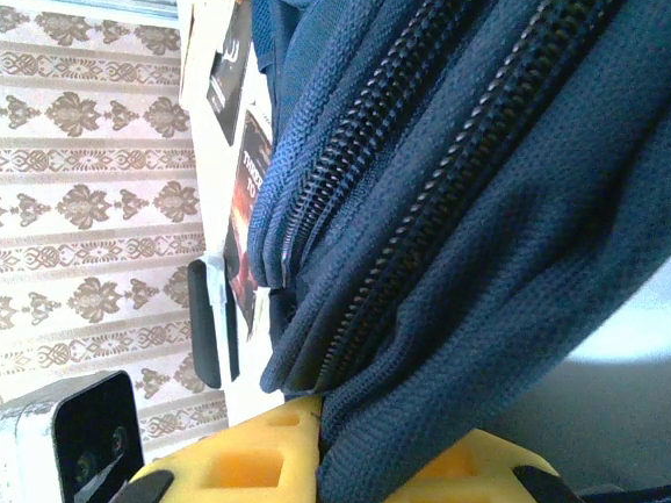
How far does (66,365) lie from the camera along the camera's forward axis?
0.647 metres

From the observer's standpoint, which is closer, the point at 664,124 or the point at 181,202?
the point at 664,124

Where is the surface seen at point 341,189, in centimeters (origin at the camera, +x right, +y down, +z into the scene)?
(0.1, -1.0, 7.0)

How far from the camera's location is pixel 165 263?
723mm

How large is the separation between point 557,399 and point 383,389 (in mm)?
166

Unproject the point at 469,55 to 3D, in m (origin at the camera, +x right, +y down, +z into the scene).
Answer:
(0.017, -0.025, 0.057)

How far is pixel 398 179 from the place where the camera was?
61 millimetres

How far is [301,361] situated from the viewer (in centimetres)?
7.5

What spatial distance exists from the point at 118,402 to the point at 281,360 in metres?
0.100

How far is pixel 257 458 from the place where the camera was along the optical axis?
7.1 centimetres

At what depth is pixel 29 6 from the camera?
0.647 metres

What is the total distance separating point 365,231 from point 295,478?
3.5 cm

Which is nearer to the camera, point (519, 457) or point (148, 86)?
point (519, 457)

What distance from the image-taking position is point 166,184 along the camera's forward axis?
73.1 centimetres

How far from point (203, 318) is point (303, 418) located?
53.5cm

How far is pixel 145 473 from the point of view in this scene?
0.207 feet

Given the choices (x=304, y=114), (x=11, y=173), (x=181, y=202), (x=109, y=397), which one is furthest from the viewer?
(x=181, y=202)

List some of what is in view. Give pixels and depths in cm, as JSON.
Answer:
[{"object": "zip", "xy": [461, 158], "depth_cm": 5.7}]
